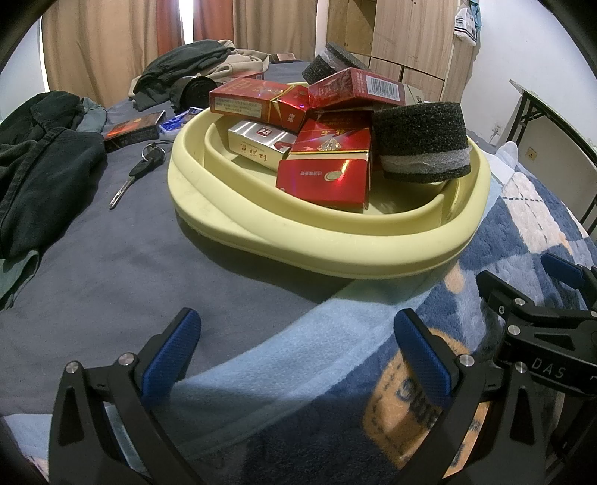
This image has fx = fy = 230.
Q: Is the surface at [155, 222] less than 300 millimetres away from where the picture was taken? Reply YES or NO.
A: YES
Q: If you stretched a string from the surface at [156, 95] straight to the surface at [171, 255], how long would it be? Reply in plain English.
A: Between the surface at [156, 95] and the surface at [171, 255], the distance is 392 millimetres.
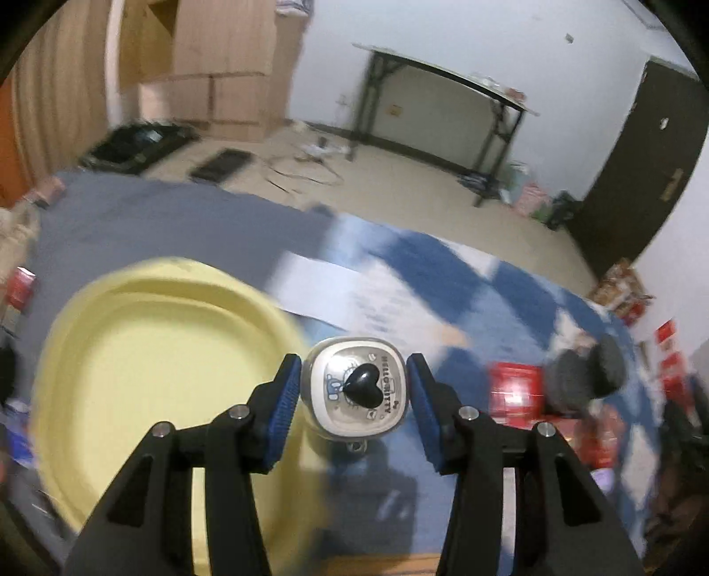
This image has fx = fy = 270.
Q: Is the surface at [504, 280] less than 200 millimetres away from where the picture was taken? Reply YES or NO.
A: NO
Q: If you stretched a string from the surface at [309, 198] straight to the surface at [253, 116], how long would it be? Reply in plain English.
A: Between the surface at [309, 198] and the surface at [253, 116], the distance is 773 millimetres.
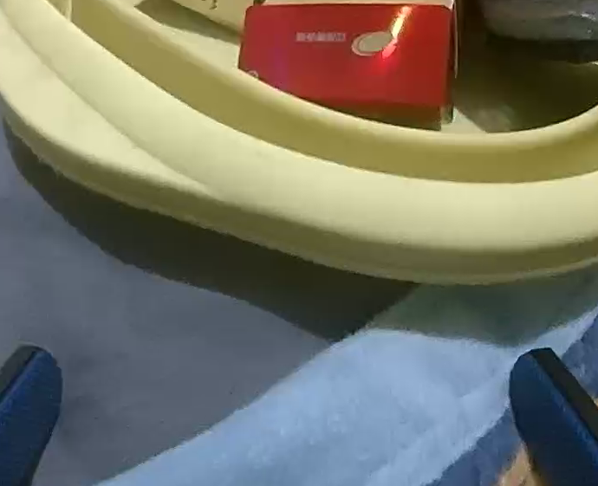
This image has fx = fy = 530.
Q: Is the surface at [259, 32] less than 70 millimetres away from where the picture was taken? Reply YES or NO.
A: NO
Q: If you stretched a string from the surface at [10, 311] straight to the surface at [276, 69], how long would it be? Reply in plain English.
A: Between the surface at [10, 311] and the surface at [276, 69], the distance is 88 millimetres.
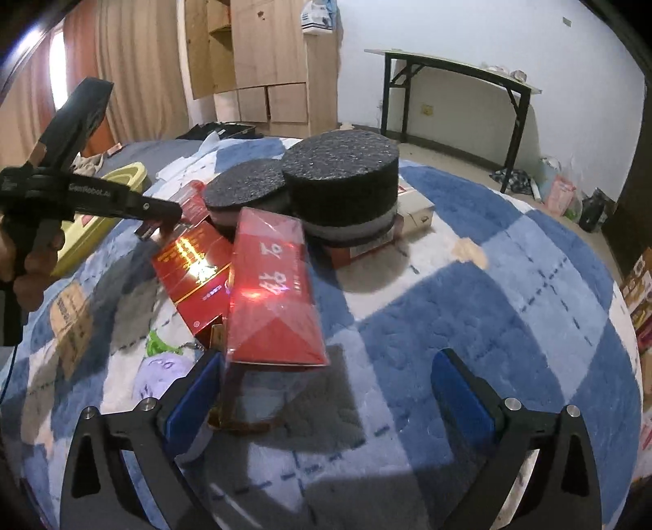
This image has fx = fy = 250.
Q: Is the surface at [191, 273] less than 370 millimetres away from where the picture was taken? Reply YES or NO.
A: YES
Q: If you stretched a string from the surface at [188, 163] straight to the surface at [384, 199], how long would it be? Reply in plain English.
A: Between the surface at [188, 163] and the surface at [384, 199], the distance is 410 millimetres.
